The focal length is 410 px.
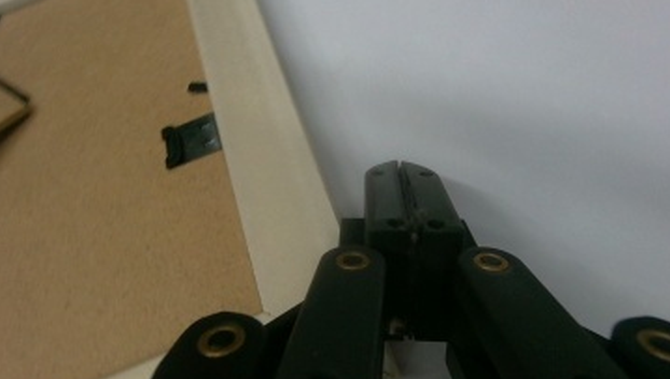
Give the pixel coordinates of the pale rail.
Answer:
(260, 159)

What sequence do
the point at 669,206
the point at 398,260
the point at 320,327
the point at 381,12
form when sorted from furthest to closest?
the point at 381,12 > the point at 669,206 > the point at 398,260 > the point at 320,327

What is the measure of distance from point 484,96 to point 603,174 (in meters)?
0.042

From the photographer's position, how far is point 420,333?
0.080 m

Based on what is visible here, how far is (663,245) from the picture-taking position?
0.323ft

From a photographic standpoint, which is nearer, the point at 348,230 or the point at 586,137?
the point at 348,230

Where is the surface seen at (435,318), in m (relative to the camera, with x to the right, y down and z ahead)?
(0.020, 0.025, 0.079)

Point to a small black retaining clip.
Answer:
(189, 140)

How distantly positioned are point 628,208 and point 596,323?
3.3 cm

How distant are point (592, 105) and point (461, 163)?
44 millimetres

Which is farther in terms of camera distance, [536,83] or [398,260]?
[536,83]

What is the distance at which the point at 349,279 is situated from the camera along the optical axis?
0.068 m

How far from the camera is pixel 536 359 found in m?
0.050

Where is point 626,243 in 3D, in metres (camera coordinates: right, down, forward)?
(0.075, 0.014, 0.100)

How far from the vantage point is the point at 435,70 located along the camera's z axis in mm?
135

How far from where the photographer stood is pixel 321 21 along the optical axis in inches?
6.14

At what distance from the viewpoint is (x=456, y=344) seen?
75mm

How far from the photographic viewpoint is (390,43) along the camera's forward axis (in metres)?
0.144

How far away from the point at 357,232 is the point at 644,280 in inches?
2.89
